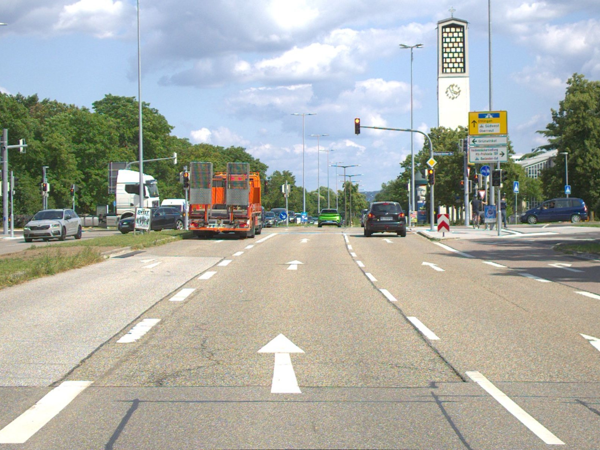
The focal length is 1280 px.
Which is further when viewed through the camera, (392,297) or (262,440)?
(392,297)

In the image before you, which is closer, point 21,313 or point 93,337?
point 93,337

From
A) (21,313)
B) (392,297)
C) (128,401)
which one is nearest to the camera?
(128,401)

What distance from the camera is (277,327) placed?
16166mm

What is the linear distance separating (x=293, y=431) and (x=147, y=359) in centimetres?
430

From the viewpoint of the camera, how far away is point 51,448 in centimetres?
805

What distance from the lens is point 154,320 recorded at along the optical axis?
17.0 m

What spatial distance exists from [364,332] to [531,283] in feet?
36.8

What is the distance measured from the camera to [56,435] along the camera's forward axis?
28.2 ft

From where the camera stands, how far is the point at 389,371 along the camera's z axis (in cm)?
1202

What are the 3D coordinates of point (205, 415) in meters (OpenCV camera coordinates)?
(-0.69, 1.37, 9.31)

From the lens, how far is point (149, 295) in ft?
71.1

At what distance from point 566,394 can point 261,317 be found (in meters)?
7.64

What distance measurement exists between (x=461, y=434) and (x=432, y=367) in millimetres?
3774

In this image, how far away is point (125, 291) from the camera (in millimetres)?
22445

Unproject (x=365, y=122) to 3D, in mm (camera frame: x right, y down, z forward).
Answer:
(3433, -5363, 67449)

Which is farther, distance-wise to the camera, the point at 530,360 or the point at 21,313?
the point at 21,313

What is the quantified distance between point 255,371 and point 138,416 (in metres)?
2.80

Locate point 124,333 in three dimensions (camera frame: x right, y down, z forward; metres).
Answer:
(-2.09, 1.28, 15.34)

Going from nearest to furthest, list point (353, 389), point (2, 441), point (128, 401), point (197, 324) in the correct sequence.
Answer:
point (2, 441), point (128, 401), point (353, 389), point (197, 324)

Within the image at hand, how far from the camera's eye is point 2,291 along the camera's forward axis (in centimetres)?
2191

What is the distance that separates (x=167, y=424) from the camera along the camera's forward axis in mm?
8979

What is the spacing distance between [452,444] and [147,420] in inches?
86.5
